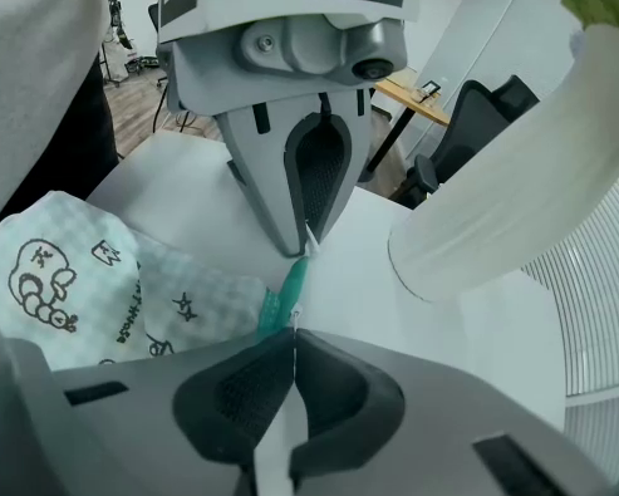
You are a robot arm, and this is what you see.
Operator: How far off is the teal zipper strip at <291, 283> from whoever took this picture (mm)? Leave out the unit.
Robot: 119
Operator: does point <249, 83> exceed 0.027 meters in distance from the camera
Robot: yes
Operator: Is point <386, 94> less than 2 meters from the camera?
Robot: yes
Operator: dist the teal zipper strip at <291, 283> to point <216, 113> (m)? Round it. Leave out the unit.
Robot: 0.10
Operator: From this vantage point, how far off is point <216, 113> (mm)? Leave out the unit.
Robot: 56
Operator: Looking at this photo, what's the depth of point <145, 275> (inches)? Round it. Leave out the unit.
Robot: 3
